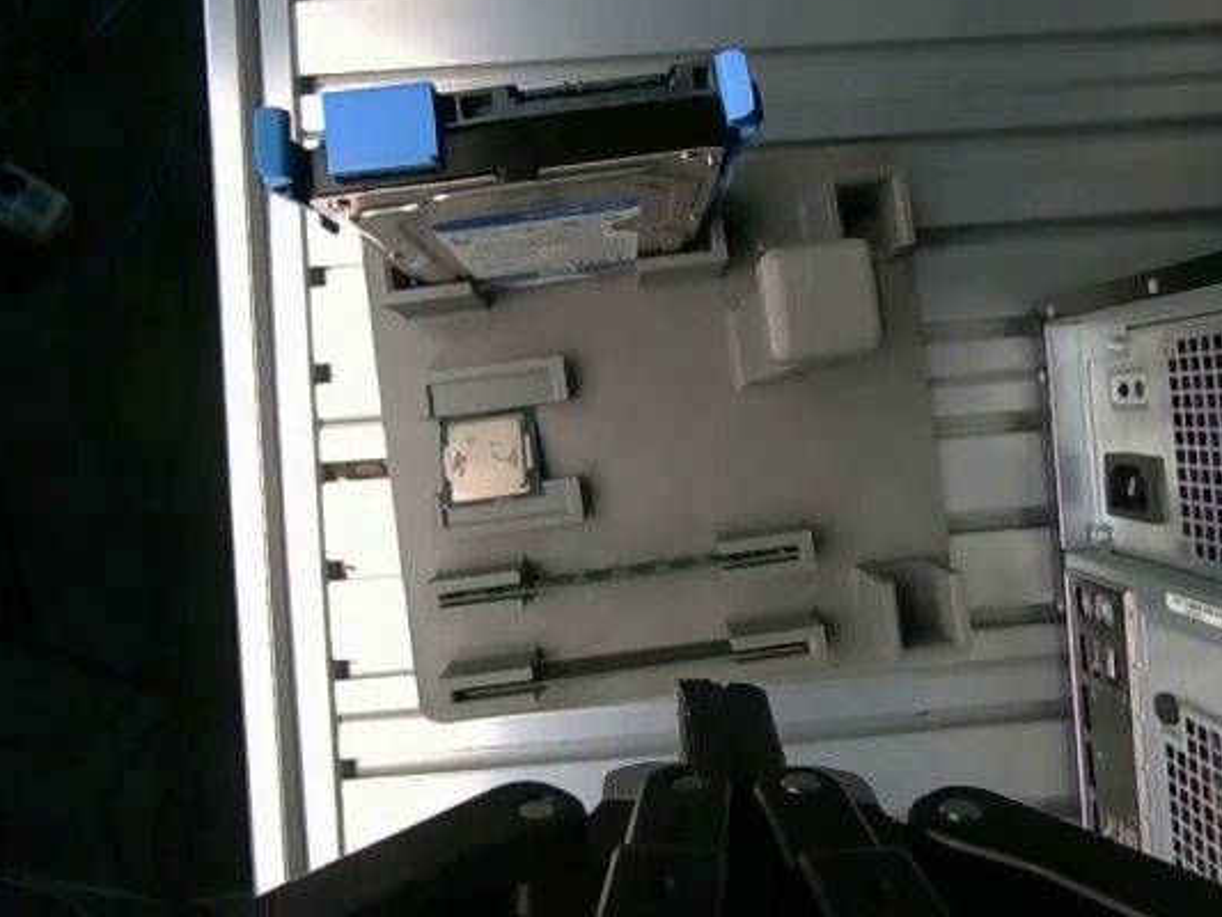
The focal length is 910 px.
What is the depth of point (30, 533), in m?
1.149
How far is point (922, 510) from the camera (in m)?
0.366
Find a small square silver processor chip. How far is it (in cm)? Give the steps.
Position in the image: (484, 448)
Edge pixels: (443, 464), (532, 452)
Apparent size = √((532 - 443)² + (464 - 452)²) = 90 px
Real size ≈ 3.5 cm
Depth = focal length · real size / apparent size = 910 · 3.5 / 90 = 35.4 cm
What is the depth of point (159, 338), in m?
1.172
